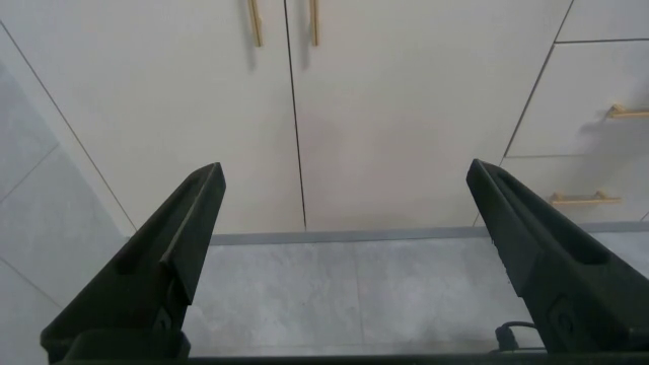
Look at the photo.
Tell me: the point at [70, 241] or the point at [143, 90], which is nearer the camera?
Answer:
The point at [143, 90], it seems.
depth from camera for the point at [220, 329]
Answer:
It's 29.6 inches away.
If I drew a straight line from the point at [220, 329] to the cabinet doors at [303, 112], how long would it be?
Answer:
About 20.6 inches.
